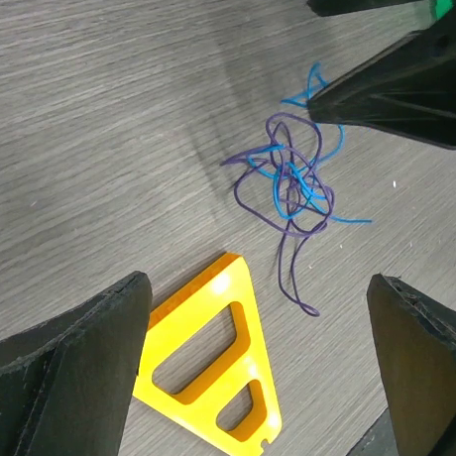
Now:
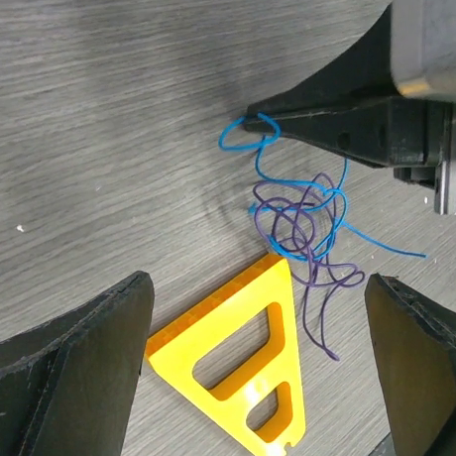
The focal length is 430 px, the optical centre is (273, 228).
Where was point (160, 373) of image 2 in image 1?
hidden
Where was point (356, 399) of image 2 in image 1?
[337, 390]
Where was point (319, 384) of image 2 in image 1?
[296, 378]
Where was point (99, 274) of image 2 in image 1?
[44, 289]
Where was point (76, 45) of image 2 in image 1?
out of view
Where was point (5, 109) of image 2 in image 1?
out of view
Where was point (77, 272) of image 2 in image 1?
[20, 289]
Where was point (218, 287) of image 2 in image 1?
[175, 291]
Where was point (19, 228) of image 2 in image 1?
out of view
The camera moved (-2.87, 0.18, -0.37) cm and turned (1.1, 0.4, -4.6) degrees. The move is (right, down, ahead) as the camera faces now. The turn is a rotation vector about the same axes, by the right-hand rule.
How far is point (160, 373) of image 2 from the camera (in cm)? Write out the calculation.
In image 1: hidden, so can't triangulate
Depth by eye ≈ 21.3 cm
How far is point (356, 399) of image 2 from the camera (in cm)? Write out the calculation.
In image 1: (337, 390)
Lens distortion: small
With the camera's turn undone = (337, 390) rotated by (-1.1, -0.4, 4.6) degrees = (321, 404)
Disparity in x = 321 − 356 = -35 px
Pixels from centre = 321 − 273 = 48 px
Depth = (focal length × move right − pixels from centre × move ahead) ÷ disparity = (430 × (-2.87) − 48 × (-0.37)) ÷ (-35) = (-1234.1 − (-17.76)) ÷ (-35) = -1216.34 ÷ (-35) = 34.8 cm
